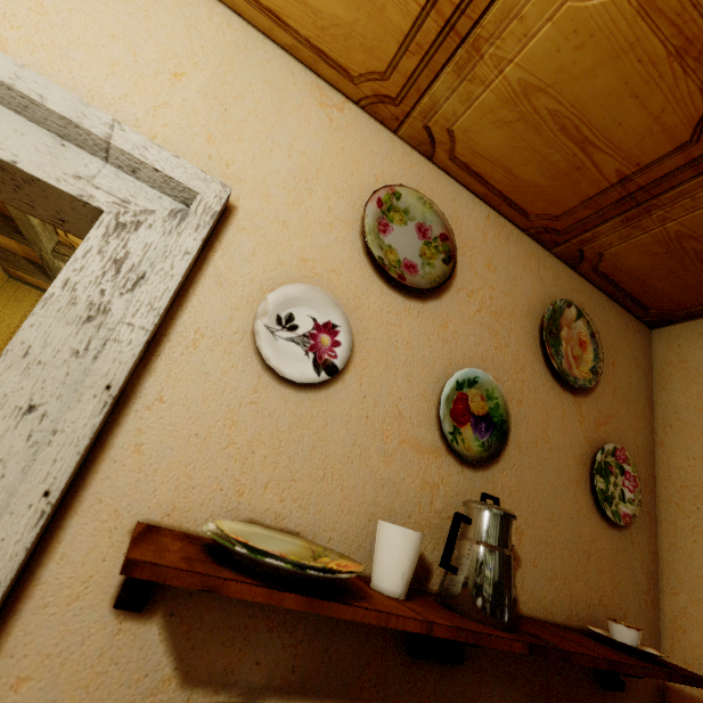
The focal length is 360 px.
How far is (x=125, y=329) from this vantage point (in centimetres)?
74

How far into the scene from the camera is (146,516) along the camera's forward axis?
735 mm

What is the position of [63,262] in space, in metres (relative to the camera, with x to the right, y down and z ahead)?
(-2.41, -0.74, 3.05)

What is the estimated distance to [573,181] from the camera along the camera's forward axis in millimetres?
1289

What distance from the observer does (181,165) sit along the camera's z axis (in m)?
0.87

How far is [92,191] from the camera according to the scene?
82 cm

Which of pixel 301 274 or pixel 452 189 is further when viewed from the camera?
pixel 452 189

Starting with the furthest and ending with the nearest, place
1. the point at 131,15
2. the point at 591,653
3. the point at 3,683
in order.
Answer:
the point at 131,15 > the point at 591,653 > the point at 3,683

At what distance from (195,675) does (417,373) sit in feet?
2.84

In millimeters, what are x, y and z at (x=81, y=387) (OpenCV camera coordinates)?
(-507, 69, 685)

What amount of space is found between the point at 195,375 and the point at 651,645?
184 cm

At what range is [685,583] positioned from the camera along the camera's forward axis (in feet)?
4.48

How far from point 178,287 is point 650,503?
195cm

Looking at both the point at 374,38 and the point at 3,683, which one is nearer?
the point at 3,683

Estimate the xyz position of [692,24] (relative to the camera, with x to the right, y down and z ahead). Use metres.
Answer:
(0.81, -0.77, 0.86)

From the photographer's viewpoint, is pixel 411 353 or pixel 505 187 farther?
pixel 505 187

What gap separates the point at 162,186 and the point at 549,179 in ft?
4.14

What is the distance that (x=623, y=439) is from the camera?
154 cm

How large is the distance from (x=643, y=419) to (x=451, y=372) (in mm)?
1112

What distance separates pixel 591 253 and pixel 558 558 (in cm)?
120

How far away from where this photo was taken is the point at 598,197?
1.32 metres

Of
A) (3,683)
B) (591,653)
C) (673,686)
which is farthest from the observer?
(673,686)

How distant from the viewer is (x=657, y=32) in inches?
35.1
